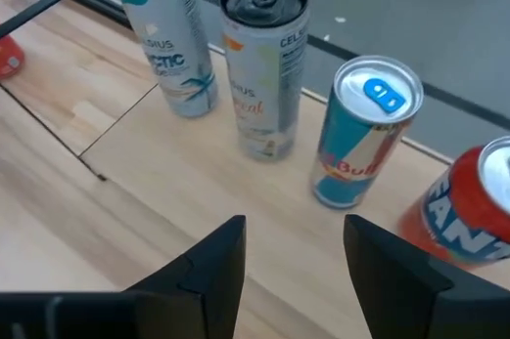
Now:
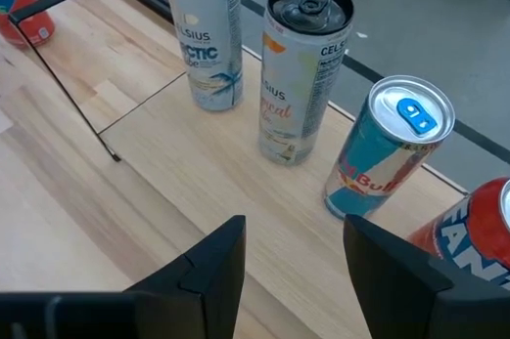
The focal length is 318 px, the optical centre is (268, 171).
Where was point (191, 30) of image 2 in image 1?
[153, 40]
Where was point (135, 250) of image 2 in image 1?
[132, 266]
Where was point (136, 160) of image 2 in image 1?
[122, 177]
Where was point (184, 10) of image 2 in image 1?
[143, 21]
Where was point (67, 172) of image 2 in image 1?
[54, 198]
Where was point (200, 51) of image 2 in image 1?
[166, 59]
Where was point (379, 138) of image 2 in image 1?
[350, 123]
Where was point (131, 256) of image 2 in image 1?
[129, 273]
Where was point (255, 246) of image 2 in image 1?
[248, 246]
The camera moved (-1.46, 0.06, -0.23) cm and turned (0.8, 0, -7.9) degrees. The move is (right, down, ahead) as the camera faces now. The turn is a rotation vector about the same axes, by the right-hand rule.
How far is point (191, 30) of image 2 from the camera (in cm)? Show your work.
Match in image 1: (153, 40)
Lens distortion: small
With the camera's turn undone = (153, 40) rotated by (-0.8, 0, 7.9) degrees = (172, 31)
Disparity in x = 172 - 191 = -19 px
Pixels from centre = 172 - 268 = -96 px
Depth = (focal length × move right - pixels from centre × move ahead) / disparity = (318 × (-1.46) - (-96) × (-0.23)) / (-19) = (-464.28 - 22.08) / (-19) = -486.36 / (-19) = 25.6 cm
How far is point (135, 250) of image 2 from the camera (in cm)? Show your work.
Match in image 1: (132, 266)
Lens distortion: small
With the camera's turn undone = (132, 266) rotated by (-0.8, 0, 7.9) degrees = (119, 251)
Disparity in x = 119 - 135 = -16 px
Pixels from centre = 119 - 268 = -149 px
Depth = (focal length × move right - pixels from centre × move ahead) / disparity = (318 × (-1.46) - (-149) × (-0.23)) / (-16) = (-464.28 - 34.27) / (-16) = -498.55 / (-16) = 31.2 cm
